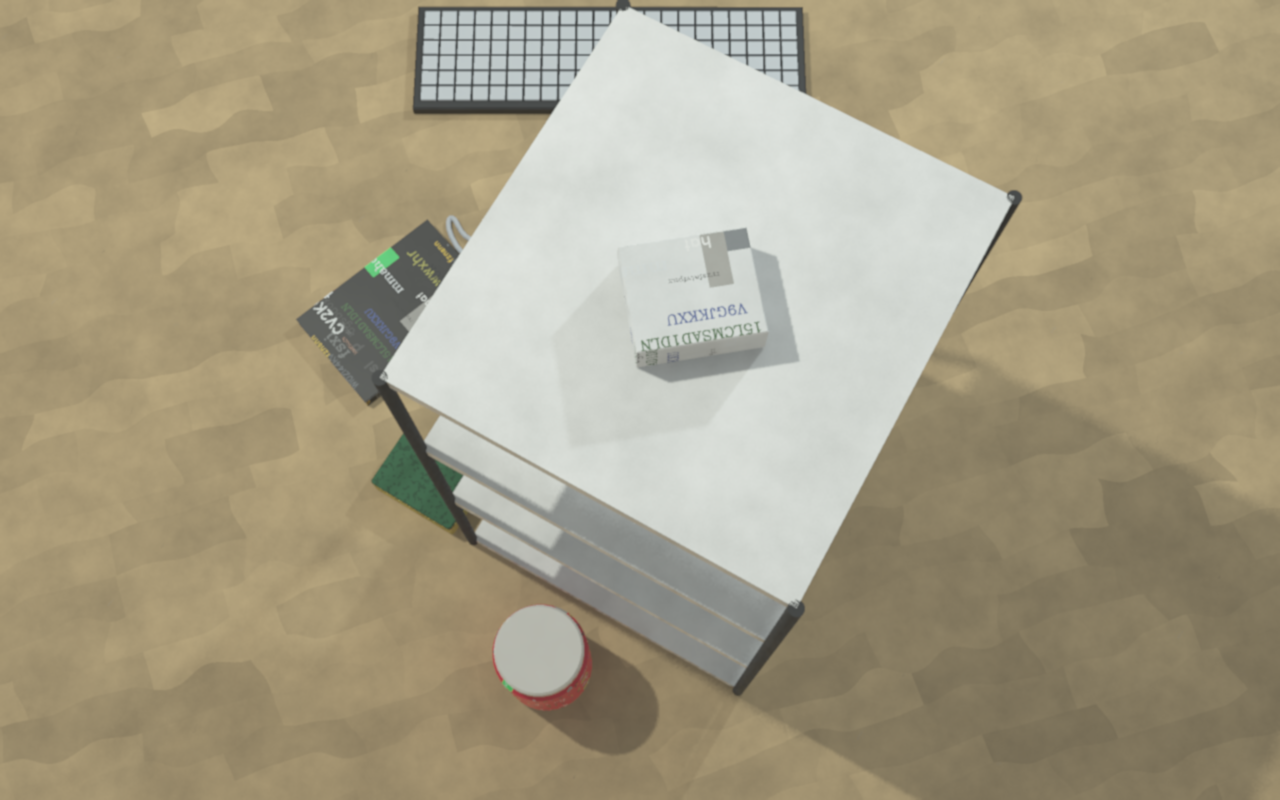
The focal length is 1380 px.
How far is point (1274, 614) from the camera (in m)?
1.36
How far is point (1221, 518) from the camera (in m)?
1.39
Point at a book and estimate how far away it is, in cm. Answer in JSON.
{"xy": [379, 307], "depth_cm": 144.2}
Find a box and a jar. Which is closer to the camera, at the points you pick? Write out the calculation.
Box: pixel (692, 297), depth ~ 86.9 cm
Jar: pixel (542, 657), depth ~ 122.5 cm
Depths: 86.9 < 122.5
Closer: box
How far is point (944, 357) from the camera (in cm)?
144.1
